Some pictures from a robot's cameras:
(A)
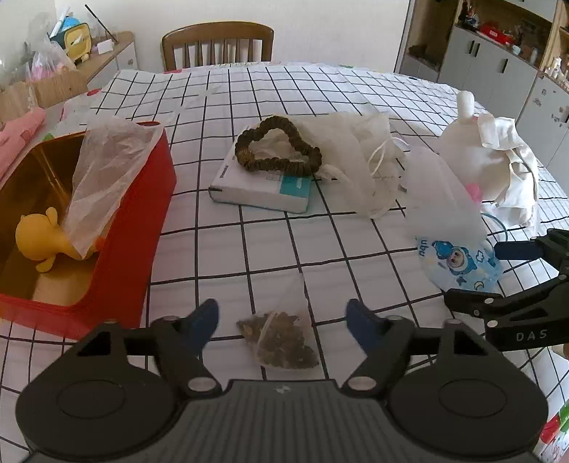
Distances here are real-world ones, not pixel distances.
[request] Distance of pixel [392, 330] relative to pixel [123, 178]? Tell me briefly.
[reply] Approximately 188 mm.
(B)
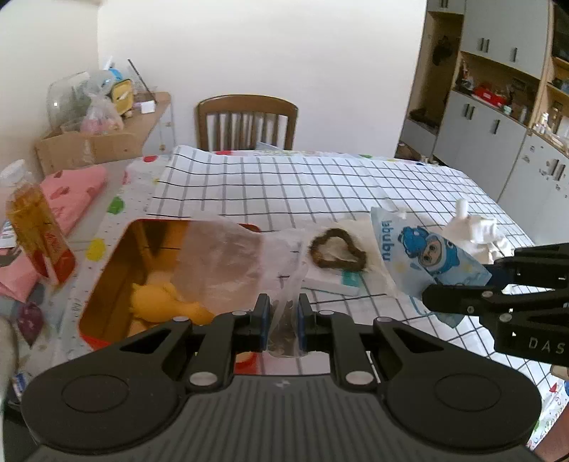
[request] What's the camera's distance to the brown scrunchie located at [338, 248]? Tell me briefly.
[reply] Close to 362 mm.
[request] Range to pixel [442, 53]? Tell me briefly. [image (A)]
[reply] Roughly 2076 mm from the viewpoint.
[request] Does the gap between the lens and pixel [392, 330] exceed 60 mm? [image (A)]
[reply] Yes
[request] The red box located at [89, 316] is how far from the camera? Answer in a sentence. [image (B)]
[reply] It's about 222 mm away.
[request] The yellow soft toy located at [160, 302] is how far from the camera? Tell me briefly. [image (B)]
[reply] Estimated at 270 mm.
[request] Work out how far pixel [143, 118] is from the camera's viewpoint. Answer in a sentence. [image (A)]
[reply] Pixel [143, 118] sits about 349 mm away.
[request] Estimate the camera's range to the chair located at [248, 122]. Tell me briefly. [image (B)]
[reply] 1189 mm from the camera.
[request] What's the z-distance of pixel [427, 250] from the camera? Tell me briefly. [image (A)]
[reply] 225 mm, roughly.
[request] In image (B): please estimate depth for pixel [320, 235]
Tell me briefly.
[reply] Roughly 370 mm.
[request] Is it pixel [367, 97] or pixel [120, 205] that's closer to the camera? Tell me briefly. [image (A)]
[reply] Should be pixel [120, 205].
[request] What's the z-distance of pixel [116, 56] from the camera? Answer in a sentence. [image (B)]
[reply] Pixel [116, 56] sits about 832 mm away.
